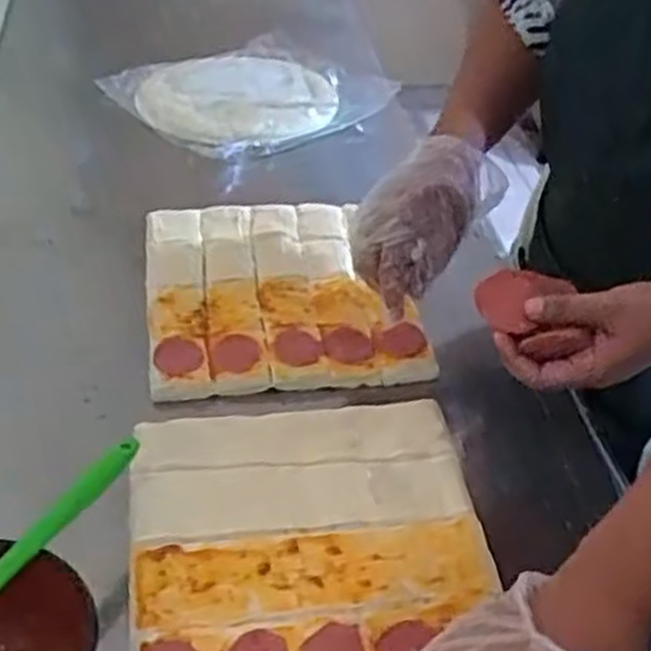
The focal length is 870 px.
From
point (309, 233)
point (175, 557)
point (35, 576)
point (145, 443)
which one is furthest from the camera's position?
point (309, 233)

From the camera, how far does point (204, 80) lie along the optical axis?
4.183ft

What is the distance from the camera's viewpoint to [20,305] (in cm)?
78.0

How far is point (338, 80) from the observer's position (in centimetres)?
132.5

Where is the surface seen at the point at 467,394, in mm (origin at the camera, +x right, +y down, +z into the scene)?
(157, 76, 957)

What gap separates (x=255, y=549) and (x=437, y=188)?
1.014 feet

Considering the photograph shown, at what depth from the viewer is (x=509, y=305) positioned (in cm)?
62.0

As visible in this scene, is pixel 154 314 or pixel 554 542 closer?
pixel 554 542

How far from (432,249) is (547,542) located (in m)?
0.258

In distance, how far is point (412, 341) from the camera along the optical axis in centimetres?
77.1

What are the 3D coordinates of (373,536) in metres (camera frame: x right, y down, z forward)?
(0.035, 0.152, 0.621)

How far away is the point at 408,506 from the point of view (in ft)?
2.115

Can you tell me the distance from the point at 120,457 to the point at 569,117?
42.2cm

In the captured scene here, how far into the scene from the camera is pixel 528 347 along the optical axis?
593mm

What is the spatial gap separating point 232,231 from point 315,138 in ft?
1.271

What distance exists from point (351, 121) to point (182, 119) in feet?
0.787

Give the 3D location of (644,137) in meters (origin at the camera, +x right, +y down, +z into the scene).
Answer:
(0.220, -0.130, 0.599)

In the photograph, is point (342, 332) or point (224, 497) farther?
point (342, 332)

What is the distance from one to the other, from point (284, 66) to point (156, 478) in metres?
0.834

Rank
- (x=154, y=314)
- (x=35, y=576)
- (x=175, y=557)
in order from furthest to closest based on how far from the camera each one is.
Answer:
(x=154, y=314) > (x=175, y=557) > (x=35, y=576)

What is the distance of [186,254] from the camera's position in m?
0.853

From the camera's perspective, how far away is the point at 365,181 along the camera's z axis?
1.366 metres

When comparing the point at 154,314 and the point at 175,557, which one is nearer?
the point at 175,557
